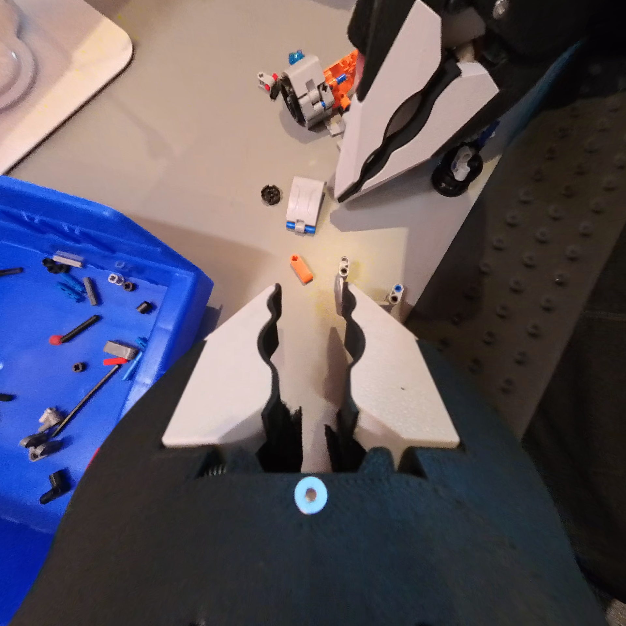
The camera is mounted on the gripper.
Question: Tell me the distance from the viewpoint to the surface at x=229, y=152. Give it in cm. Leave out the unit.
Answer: 22.9

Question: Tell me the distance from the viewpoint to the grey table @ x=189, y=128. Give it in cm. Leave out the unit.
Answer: 23.3

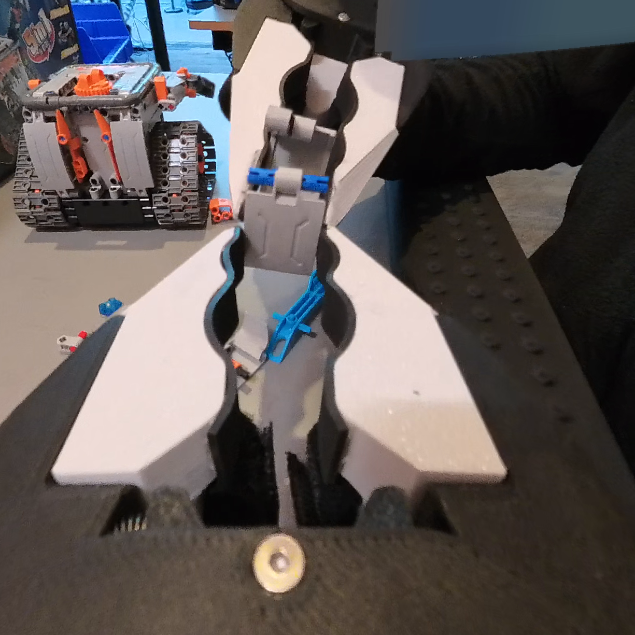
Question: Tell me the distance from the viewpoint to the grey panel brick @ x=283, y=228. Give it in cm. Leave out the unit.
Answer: 12.6

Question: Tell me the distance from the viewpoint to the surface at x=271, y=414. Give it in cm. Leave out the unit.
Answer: 24.2

